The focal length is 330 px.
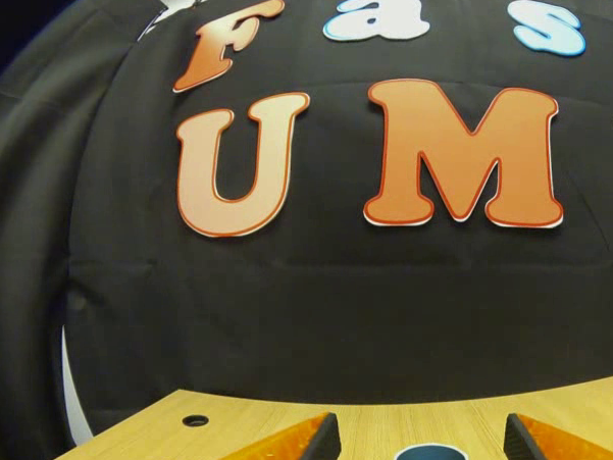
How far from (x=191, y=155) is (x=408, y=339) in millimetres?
642

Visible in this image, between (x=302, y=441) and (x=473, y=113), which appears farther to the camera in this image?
(x=473, y=113)

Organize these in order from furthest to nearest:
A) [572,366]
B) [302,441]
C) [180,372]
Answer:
1. [180,372]
2. [572,366]
3. [302,441]

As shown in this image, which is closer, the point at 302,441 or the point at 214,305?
the point at 302,441

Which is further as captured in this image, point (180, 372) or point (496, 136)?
point (180, 372)

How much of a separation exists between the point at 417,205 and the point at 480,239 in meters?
0.137

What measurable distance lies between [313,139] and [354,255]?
27.5cm

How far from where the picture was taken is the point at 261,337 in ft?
2.014

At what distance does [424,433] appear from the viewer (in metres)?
0.485

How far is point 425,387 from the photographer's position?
52.3 centimetres

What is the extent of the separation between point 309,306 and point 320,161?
0.308 m

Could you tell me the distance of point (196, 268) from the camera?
26.43 inches

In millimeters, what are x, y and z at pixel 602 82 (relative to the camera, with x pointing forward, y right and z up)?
(471, 641, 464)

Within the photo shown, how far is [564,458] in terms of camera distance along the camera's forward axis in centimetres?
5.8

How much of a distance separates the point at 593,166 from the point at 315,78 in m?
0.630

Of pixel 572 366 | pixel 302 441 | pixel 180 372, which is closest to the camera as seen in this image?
pixel 302 441

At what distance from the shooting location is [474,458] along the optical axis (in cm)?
37.4

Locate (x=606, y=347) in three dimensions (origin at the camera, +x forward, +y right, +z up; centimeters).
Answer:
(41.9, 60.8, -27.0)

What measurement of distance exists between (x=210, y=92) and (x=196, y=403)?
83.6 cm

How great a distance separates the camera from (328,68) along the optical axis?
64.9 cm

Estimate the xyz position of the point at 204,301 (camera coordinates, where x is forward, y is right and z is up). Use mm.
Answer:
(658, -224, -157)

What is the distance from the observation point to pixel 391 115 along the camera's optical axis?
589mm

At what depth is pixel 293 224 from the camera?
61.9 centimetres
